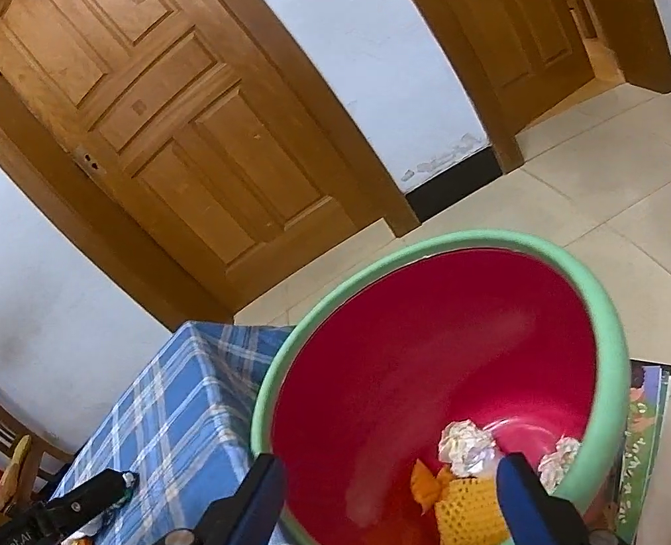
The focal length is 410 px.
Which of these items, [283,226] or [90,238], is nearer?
[90,238]

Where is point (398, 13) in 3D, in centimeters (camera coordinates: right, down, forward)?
(15.2, -79.1, 103.4)

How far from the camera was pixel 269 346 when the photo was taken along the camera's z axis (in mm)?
526

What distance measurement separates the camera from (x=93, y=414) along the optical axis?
5.296ft

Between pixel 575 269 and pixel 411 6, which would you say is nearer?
pixel 575 269

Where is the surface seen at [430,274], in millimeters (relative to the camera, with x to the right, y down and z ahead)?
(73, 1, 310)

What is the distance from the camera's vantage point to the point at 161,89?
1.259 metres

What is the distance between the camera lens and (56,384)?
1.498 m

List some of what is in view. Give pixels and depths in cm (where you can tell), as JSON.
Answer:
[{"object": "yellow foam net", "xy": [471, 509]}, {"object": "orange scrap", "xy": [426, 483], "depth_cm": 36.9}, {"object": "basin", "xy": [610, 320], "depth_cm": 15.9}]

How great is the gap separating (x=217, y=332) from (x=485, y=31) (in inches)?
59.63

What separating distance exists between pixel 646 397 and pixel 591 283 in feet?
0.925

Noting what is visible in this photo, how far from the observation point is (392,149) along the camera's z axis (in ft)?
4.139

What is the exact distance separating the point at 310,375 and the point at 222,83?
127.8 centimetres

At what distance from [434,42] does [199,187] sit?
95.5 cm

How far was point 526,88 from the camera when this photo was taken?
4.796 ft

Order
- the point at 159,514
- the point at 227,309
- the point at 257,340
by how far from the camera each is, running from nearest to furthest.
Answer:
the point at 159,514
the point at 257,340
the point at 227,309

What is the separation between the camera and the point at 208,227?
1550 mm

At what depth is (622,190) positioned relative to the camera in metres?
0.945
